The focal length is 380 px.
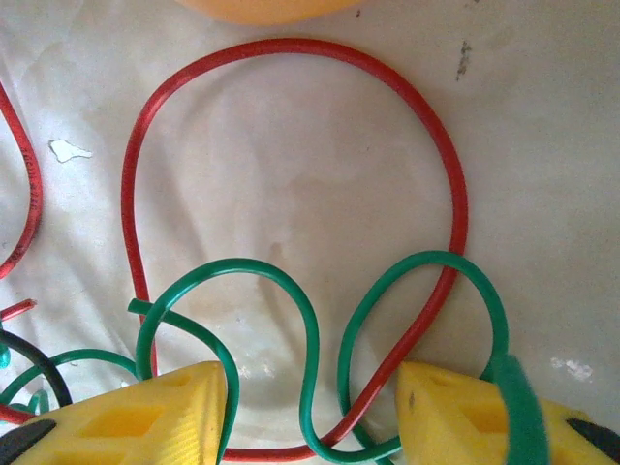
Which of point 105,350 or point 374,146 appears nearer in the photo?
point 374,146

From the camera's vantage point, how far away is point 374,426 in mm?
98

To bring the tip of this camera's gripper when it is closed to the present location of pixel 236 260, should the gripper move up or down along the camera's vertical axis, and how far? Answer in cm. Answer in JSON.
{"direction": "up", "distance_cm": 3.0}

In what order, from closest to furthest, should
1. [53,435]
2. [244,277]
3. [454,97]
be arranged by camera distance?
[53,435], [454,97], [244,277]

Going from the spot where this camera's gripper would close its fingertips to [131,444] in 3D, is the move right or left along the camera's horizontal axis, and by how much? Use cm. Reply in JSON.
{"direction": "left", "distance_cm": 2.8}

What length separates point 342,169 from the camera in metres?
0.090

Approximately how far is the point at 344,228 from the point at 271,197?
0.020m

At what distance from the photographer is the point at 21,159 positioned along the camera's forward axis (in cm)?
12.1

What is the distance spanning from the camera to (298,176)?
0.094 metres

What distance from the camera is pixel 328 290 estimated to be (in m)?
0.096

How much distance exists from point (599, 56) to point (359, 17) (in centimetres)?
4.8

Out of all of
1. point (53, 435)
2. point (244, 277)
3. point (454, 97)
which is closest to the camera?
point (53, 435)

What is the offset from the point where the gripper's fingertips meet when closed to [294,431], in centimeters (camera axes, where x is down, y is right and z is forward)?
(1.9, -0.5, 1.1)

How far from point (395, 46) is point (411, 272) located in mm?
51

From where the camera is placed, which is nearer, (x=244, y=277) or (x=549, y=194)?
(x=549, y=194)

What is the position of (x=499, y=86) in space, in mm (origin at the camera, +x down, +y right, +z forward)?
(-31, 39, 78)

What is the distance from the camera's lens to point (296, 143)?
93 millimetres

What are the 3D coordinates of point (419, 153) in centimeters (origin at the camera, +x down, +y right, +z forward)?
(-1.8, 2.4, 8.4)

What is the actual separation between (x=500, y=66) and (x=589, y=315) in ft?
0.180

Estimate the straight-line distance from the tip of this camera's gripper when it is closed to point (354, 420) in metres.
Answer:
0.015

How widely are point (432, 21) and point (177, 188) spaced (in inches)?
2.93

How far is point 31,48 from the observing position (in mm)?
113

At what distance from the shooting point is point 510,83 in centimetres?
7.7

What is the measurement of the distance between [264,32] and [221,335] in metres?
0.080

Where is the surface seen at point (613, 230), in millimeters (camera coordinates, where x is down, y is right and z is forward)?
(-1, 61, 75)

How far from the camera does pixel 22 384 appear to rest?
0.431 ft

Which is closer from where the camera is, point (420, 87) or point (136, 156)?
point (420, 87)
